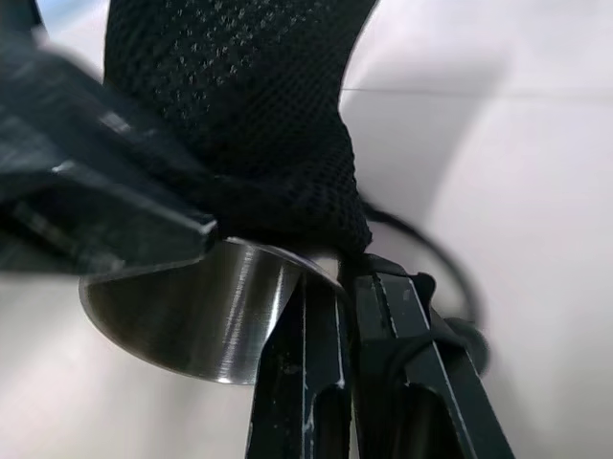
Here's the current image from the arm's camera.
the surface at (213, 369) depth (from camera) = 124 mm
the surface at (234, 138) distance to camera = 75 mm
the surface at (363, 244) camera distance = 91 mm
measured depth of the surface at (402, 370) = 59 mm
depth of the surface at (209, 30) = 76 mm
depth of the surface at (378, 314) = 69 mm
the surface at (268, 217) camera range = 68 mm
